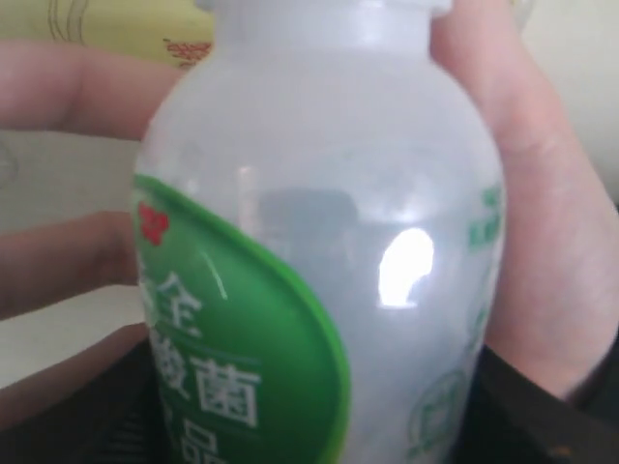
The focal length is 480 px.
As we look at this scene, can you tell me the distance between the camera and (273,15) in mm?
68

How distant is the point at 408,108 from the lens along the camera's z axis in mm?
68

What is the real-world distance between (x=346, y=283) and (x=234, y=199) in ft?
0.06

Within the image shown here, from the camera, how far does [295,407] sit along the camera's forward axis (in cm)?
6.8

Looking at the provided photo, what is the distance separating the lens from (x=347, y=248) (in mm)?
63

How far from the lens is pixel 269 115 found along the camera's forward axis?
6.5 centimetres

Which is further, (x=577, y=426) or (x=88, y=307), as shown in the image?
(x=88, y=307)

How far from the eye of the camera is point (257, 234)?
6.3 centimetres

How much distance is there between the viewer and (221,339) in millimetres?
67

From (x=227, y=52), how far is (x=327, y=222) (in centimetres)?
3.2

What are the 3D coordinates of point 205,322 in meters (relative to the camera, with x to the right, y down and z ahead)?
(-0.014, 0.015, 0.067)

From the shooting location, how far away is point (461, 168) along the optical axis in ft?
0.23

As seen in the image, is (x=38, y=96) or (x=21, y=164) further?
(x=21, y=164)

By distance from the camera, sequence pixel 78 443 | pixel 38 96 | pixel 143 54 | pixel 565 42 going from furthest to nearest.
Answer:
pixel 565 42 > pixel 143 54 > pixel 38 96 > pixel 78 443

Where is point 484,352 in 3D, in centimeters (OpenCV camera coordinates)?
(3.4, 2.7, 9.4)

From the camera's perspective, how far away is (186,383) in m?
0.07

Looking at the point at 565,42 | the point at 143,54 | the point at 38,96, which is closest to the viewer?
the point at 38,96

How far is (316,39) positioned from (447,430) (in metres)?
0.07

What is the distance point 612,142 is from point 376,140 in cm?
19.0

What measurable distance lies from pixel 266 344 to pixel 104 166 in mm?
162

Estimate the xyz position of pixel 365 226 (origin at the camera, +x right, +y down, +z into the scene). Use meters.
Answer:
(0.008, 0.002, 0.063)

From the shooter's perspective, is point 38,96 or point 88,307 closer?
point 38,96

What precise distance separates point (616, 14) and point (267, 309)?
0.21 metres
